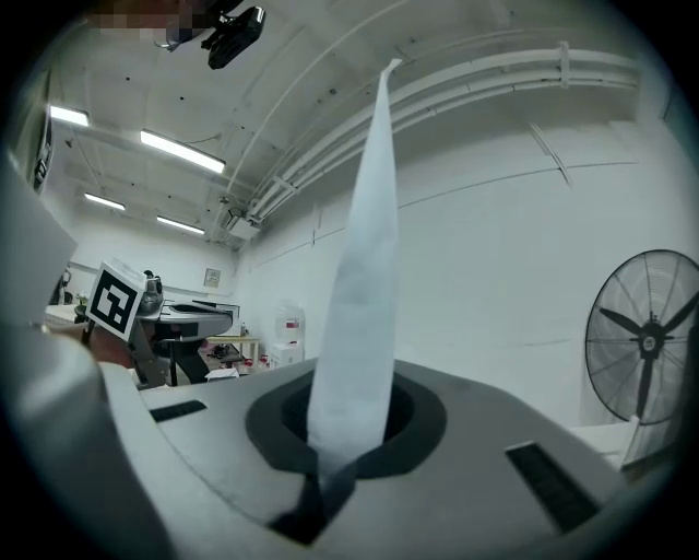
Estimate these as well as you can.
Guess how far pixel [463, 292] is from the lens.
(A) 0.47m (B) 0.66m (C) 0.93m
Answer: C
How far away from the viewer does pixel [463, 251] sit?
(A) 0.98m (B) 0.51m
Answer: A
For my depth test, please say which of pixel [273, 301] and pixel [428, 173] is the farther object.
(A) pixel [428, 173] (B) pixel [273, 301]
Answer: B
